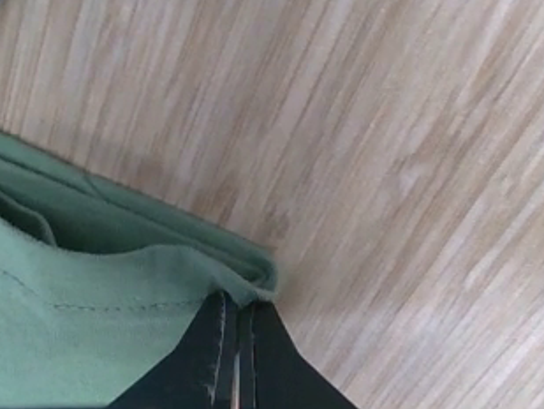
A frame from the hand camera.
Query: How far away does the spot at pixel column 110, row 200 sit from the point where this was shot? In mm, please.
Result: approx. 147 mm
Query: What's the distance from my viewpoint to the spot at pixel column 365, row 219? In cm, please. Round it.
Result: approx. 14 cm
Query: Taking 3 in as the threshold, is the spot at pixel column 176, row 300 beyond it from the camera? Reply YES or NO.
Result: YES
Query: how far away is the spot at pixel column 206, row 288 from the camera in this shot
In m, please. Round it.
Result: approx. 0.15 m
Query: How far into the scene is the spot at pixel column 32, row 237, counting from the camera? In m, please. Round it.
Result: approx. 0.15 m
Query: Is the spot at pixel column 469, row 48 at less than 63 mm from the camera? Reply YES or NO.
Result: NO
